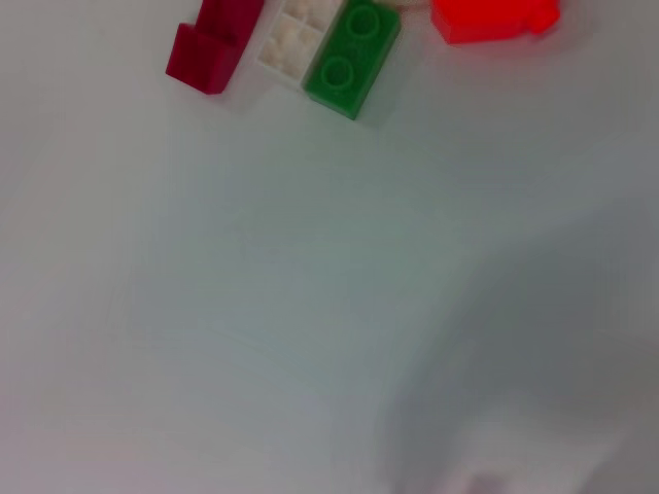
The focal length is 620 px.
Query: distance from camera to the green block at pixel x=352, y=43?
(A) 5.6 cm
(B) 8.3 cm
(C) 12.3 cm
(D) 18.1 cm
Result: (D) 18.1 cm
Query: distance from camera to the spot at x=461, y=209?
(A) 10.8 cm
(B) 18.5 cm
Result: (B) 18.5 cm
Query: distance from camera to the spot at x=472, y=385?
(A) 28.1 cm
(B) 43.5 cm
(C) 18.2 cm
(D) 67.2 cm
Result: (C) 18.2 cm
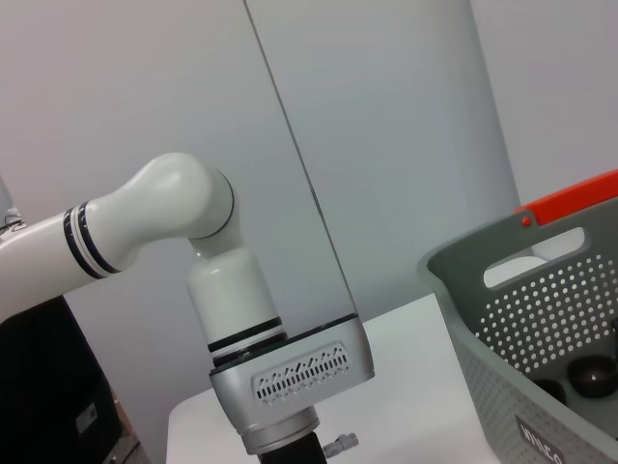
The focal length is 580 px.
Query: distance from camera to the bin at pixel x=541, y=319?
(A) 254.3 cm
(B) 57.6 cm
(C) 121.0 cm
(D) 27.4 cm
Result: (B) 57.6 cm
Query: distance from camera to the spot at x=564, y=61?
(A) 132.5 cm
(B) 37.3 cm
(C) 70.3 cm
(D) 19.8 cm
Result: (C) 70.3 cm
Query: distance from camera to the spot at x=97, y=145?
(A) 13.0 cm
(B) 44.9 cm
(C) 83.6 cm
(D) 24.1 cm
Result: (C) 83.6 cm
